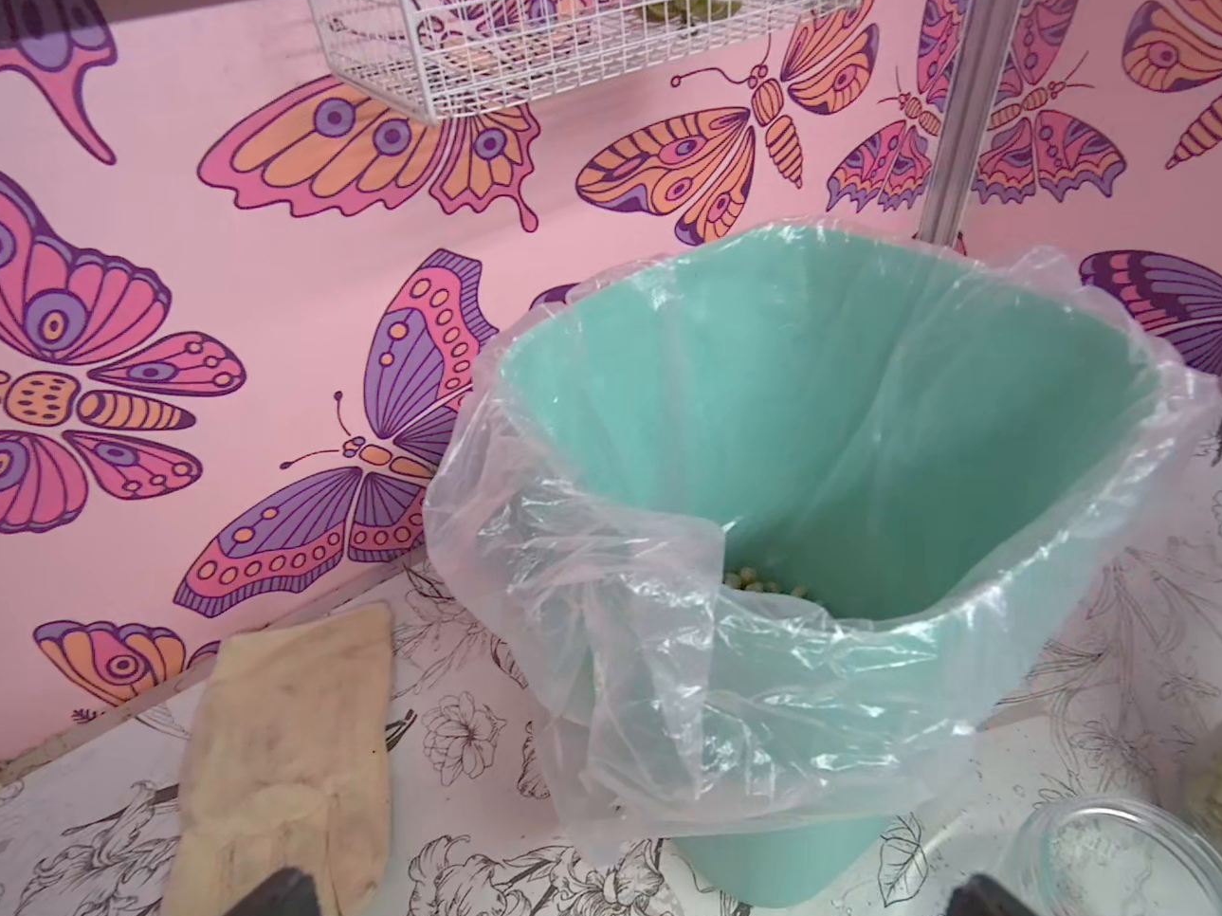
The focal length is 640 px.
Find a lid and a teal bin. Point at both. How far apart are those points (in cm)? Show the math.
Lid: at (1116, 872), depth ≈ 36.1 cm
Teal bin: at (883, 422), depth ≈ 35.1 cm
Difference in the image plane ≈ 27.3 cm
Depth difference = 36.1 − 35.1 = 1.0 cm
Distance = √(difference in the image plane² + depth difference²) = √(27.3² + 1.0²) = 27.3 cm
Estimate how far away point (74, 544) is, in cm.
43.5
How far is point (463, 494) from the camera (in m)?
0.214
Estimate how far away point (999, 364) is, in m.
0.292
